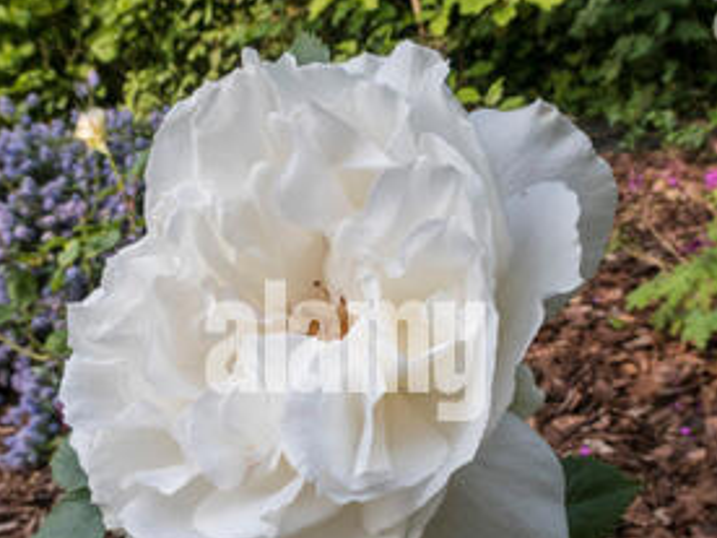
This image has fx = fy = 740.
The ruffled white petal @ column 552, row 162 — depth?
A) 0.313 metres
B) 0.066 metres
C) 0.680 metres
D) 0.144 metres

D)

